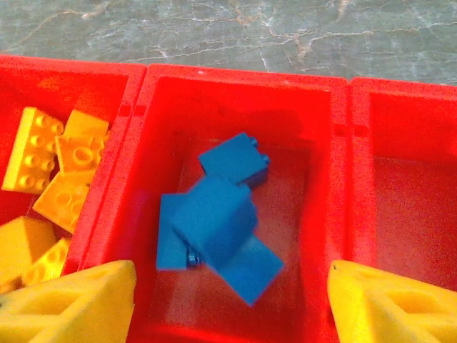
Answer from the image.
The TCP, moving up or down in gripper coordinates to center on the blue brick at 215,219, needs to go 21 millimeters down.
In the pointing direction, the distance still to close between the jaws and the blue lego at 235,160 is 106 millimeters.
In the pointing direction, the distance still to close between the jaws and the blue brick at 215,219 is 59 millimeters.
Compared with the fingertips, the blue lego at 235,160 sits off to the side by 3 millimeters to the right.
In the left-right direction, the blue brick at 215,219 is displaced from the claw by 9 millimeters to the left.
